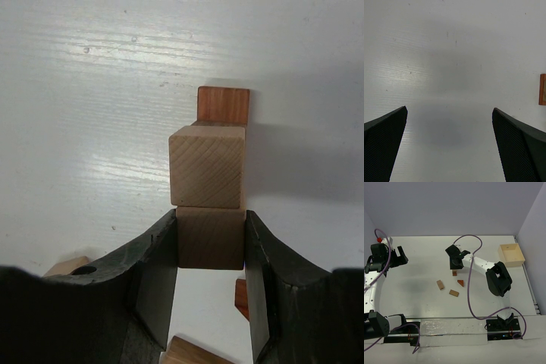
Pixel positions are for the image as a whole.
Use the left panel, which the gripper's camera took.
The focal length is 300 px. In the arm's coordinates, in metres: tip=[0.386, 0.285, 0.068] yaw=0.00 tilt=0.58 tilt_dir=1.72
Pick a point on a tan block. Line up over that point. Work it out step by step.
Tan block: at (210, 239)
Going straight down, the gripper lands at: (212, 217)
Gap right in the image ~ 0.002 m
Gap up in the image ~ -0.002 m
Image right, in the arm's axes = (cos(yaw), sin(yaw)) = (cos(0.00), sin(0.00)) = (1.000, 0.000)
Image up, in the arm's axes = (-sin(yaw), cos(yaw)) = (0.000, 1.000)
Move = gap right * image right + gap up * image up = 0.002 * (1.000, 0.000) + (-0.002) * (0.000, 1.000) = (0.002, -0.002) m
Target = tip + move = (0.386, 0.285) + (0.002, -0.002) = (0.388, 0.283) m
Length of the move = sqrt(0.002**2 + (-0.002)**2) = 0.003 m
Lined up to begin with (within 0.02 m)? 0.003 < 0.02, so yes
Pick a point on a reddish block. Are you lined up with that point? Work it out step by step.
Reddish block: at (223, 103)
Going straight down, the gripper lands at: (212, 217)
Gap right in the image ~ 0.002 m
Gap up in the image ~ 0.053 m
Image right, in the arm's axes = (cos(yaw), sin(yaw)) = (cos(0.00), sin(0.00)) = (1.000, 0.000)
Image up, in the arm's axes = (-sin(yaw), cos(yaw)) = (0.000, 1.000)
Move = gap right * image right + gap up * image up = 0.002 * (1.000, 0.000) + 0.053 * (0.000, 1.000) = (0.002, 0.053) m
Target = tip + move = (0.386, 0.285) + (0.002, 0.053) = (0.388, 0.338) m
Length of the move = sqrt(0.002**2 + 0.053**2) = 0.053 m
Lined up (within 0.02 m)? 0.053 >= 0.02, so no
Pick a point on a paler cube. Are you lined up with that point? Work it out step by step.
Paler cube: at (207, 168)
Going straight down, the gripper lands at: (212, 217)
Gap right in the image ~ 0.002 m
Gap up in the image ~ 0.031 m
Image right, in the arm's axes = (cos(yaw), sin(yaw)) = (cos(0.00), sin(0.00)) = (1.000, 0.000)
Image up, in the arm's axes = (-sin(yaw), cos(yaw)) = (0.000, 1.000)
Move = gap right * image right + gap up * image up = 0.002 * (1.000, 0.000) + 0.031 * (0.000, 1.000) = (0.002, 0.031) m
Target = tip + move = (0.386, 0.285) + (0.002, 0.031) = (0.388, 0.316) m
Length of the move = sqrt(0.002**2 + 0.031**2) = 0.031 m
Lined up (within 0.02 m)? 0.031 >= 0.02, so no
